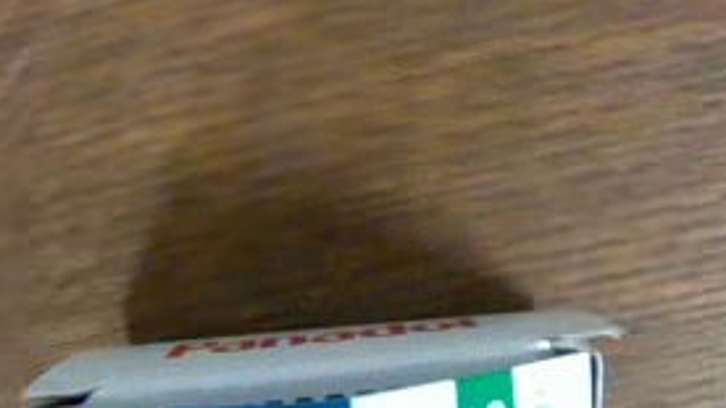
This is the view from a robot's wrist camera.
which of pixel 253,404 and pixel 522,256 does the camera see from farther away
a: pixel 253,404
b: pixel 522,256
-> b
Pixel 619,256 is how far from the camera?
a: 59 mm
b: 92 mm
c: 38 mm
-> b
Pixel 253,404 and pixel 167,298: distance?
a: 36 mm
b: 77 mm
c: 17 mm
-> a
How far are pixel 514,380 and pixel 619,256 from each other?
a: 127 mm
b: 81 mm
c: 33 mm
d: 52 mm
-> c
Ranking pixel 514,380 and pixel 401,240 by distance from the camera, which comes out farther?
a: pixel 401,240
b: pixel 514,380
-> a
distance from camera to pixel 167,298?
a: 49 mm
b: 352 mm
c: 182 mm
d: 95 mm
-> d
